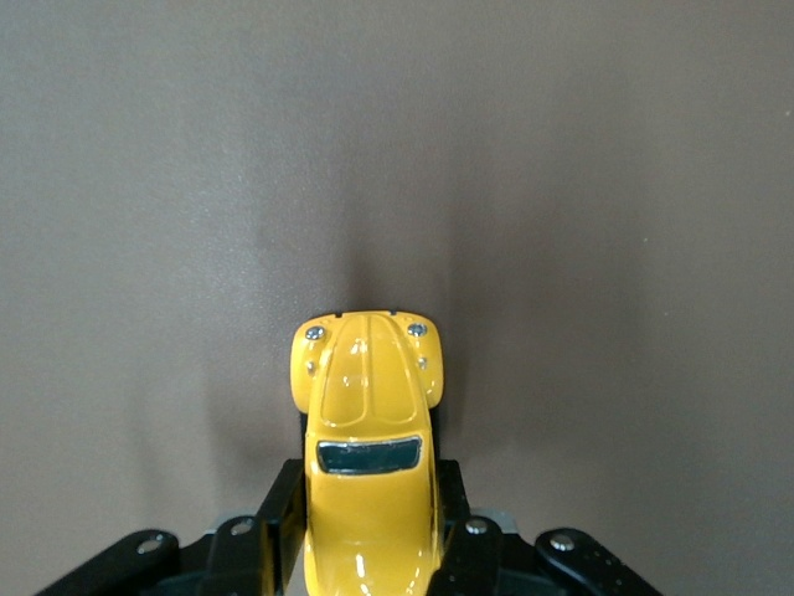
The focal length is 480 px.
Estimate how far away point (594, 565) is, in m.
0.099
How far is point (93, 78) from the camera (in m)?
0.138
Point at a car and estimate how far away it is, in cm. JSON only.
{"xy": [365, 369], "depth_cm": 13.5}
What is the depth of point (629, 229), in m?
0.155
